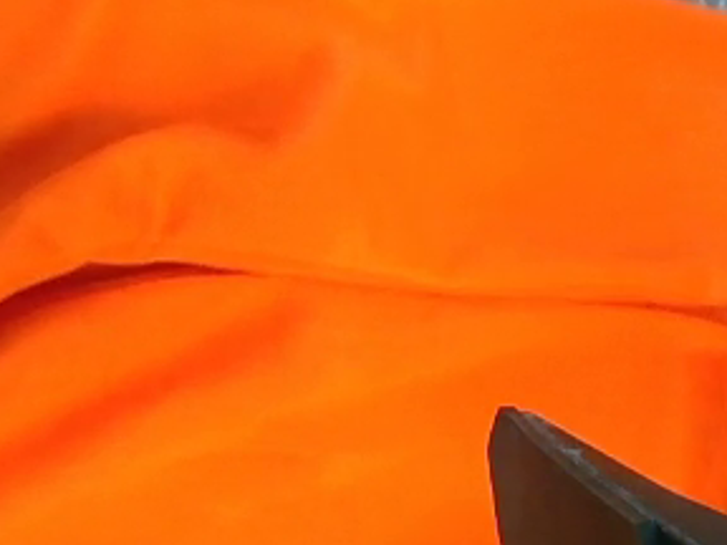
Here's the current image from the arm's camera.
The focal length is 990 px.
Query: Give me the depth of the spot at (286, 430). Don't use digits.
Result: Twenty-eight centimetres.
Query: Can you tell if the spot at (642, 513) is closer to the camera than the spot at (662, 243)? Reply YES or NO.
Result: YES.
Query: Give me the range from the camera to the spot at (579, 473). Don't use digits.
Result: Twelve centimetres.
Query: Camera distance of the spot at (268, 177)? Don't use digits.
Result: Twenty-five centimetres.
Query: In terms of distance from the camera, does the spot at (662, 92) exceed the spot at (571, 521)? Reply YES or NO.
Result: YES.
